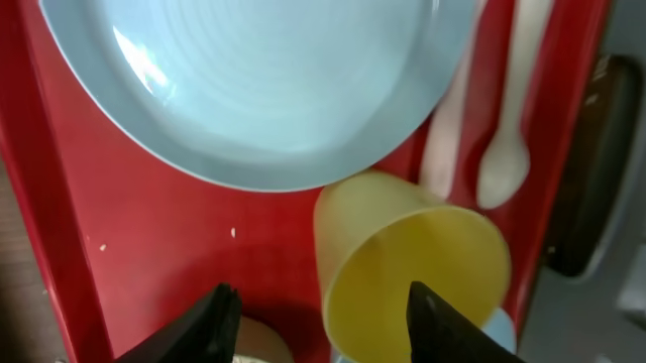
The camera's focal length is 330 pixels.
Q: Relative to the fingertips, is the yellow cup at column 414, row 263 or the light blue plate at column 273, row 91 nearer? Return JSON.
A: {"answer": "yellow cup"}
